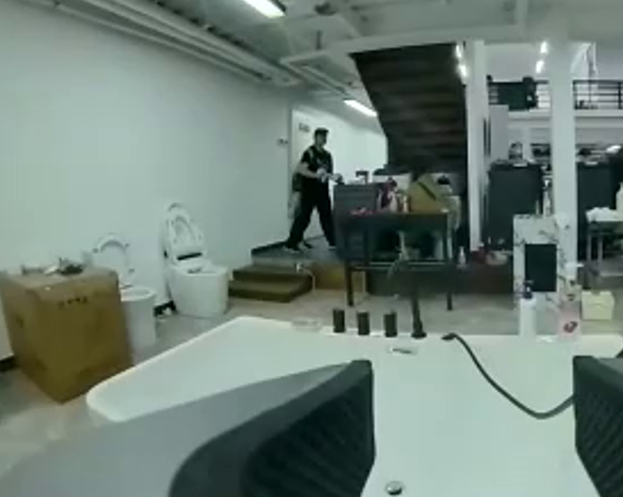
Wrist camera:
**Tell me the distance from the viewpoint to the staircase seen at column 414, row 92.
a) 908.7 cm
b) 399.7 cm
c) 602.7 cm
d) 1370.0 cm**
b

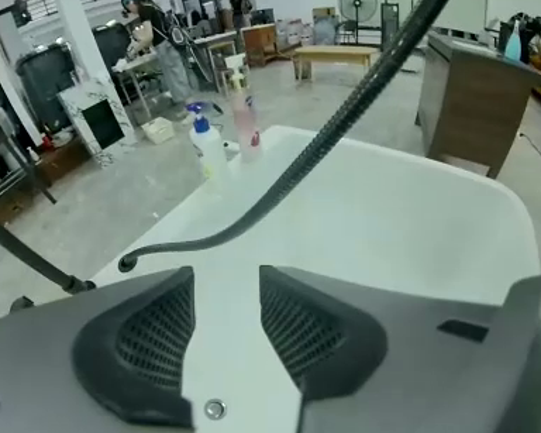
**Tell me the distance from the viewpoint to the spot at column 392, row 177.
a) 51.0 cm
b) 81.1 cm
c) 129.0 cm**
a

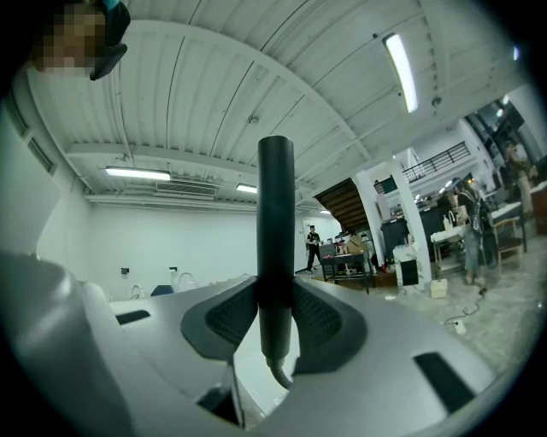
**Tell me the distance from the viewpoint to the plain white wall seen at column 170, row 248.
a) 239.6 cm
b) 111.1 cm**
a

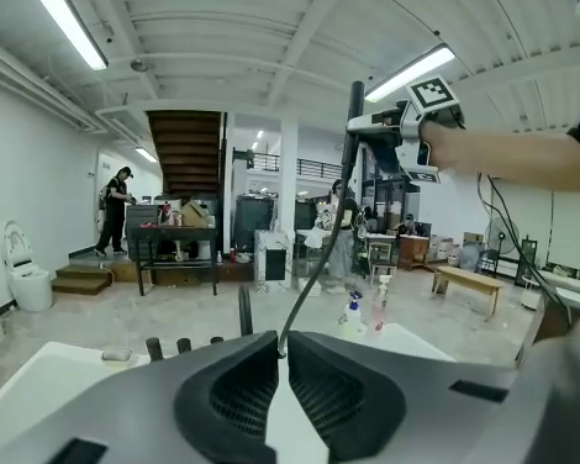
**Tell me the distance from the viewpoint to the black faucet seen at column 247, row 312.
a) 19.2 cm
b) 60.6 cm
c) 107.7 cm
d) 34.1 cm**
d

